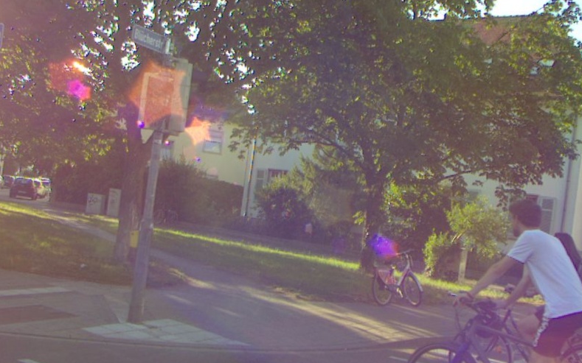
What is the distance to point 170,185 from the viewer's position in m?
37.2

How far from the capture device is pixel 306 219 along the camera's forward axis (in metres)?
32.8

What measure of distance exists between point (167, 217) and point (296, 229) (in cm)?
797

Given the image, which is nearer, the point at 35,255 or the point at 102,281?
the point at 102,281

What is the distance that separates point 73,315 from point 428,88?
765 cm

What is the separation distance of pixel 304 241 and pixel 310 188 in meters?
2.48

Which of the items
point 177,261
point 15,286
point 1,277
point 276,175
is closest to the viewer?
point 15,286

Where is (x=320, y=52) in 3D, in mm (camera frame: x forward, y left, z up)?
(10809, -424, 1824)

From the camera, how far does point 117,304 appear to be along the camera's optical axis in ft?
32.6

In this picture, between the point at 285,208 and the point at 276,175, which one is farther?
the point at 276,175

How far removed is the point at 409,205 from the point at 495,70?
44.3 feet

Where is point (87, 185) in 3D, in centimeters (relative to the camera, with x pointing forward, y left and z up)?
(4071, 1154, -20)

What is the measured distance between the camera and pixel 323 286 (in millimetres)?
15791

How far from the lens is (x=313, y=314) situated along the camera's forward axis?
1159cm

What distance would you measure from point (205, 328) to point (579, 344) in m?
5.17

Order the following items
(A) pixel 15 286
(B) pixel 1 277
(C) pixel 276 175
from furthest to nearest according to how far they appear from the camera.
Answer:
1. (C) pixel 276 175
2. (B) pixel 1 277
3. (A) pixel 15 286

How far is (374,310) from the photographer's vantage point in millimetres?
13145

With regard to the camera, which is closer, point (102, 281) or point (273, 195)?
point (102, 281)

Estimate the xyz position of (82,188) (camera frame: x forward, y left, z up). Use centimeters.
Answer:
(4219, 1229, -44)

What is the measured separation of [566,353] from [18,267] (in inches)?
360

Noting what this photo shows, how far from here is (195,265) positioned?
56.6ft

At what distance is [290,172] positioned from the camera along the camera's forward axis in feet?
125

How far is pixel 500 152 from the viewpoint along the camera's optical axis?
1831cm
